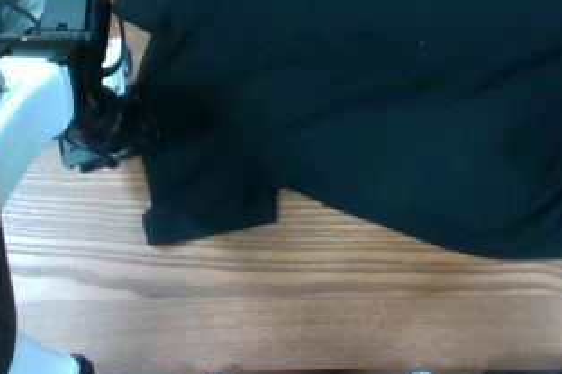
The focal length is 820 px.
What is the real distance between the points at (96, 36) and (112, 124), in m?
0.085
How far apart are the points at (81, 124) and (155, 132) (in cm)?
9.1
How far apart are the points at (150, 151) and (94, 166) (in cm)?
6.3
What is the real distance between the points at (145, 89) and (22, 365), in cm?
31.5
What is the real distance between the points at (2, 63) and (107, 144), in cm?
19.0
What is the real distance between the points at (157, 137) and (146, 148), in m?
0.028
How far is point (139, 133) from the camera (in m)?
0.805
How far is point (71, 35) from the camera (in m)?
0.712
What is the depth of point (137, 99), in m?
0.816
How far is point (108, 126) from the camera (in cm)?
76.4
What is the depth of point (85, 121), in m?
0.727
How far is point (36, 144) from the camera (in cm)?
58.7
